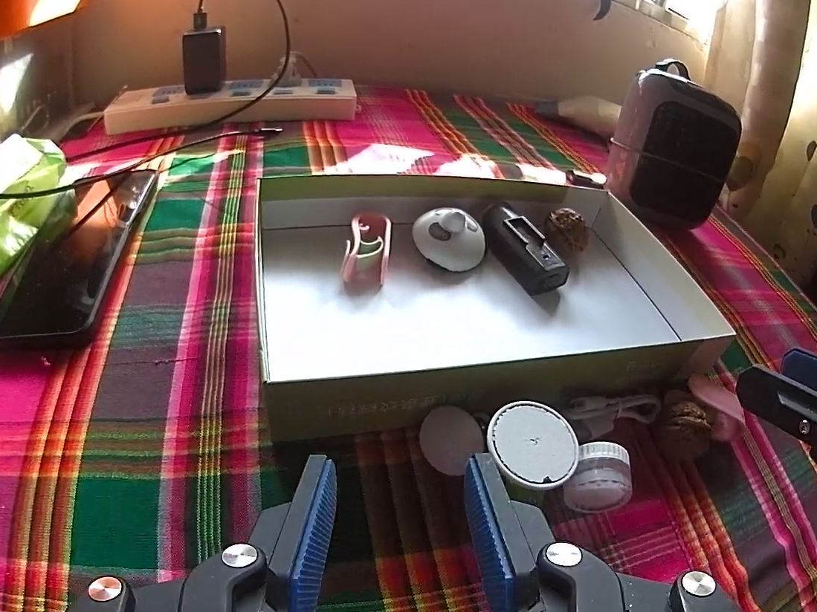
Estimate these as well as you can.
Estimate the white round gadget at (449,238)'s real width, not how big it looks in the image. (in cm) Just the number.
4.3
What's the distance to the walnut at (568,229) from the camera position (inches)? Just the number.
10.4
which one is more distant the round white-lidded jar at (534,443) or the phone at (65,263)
phone
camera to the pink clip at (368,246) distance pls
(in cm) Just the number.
23.5
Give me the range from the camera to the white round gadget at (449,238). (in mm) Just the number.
243
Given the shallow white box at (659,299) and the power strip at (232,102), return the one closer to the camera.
shallow white box
